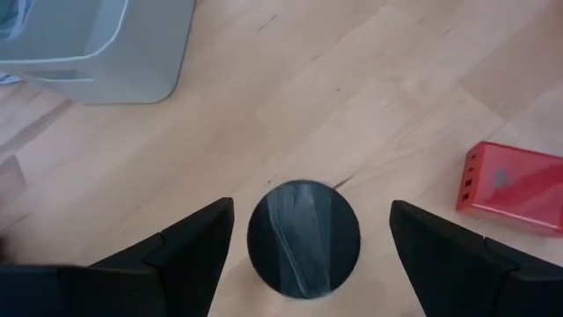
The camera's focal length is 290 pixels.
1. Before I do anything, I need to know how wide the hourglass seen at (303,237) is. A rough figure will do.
The hourglass seen at (303,237) is approximately 5 centimeters in width.
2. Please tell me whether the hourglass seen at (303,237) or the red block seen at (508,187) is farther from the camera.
Between the hourglass seen at (303,237) and the red block seen at (508,187), the greater distance from the camera belongs to the red block.
